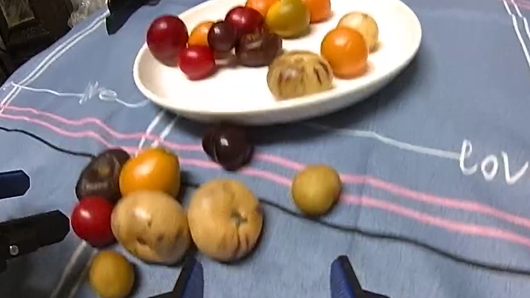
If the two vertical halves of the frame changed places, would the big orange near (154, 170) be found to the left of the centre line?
No
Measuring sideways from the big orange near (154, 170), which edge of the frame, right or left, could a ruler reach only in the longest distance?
Right
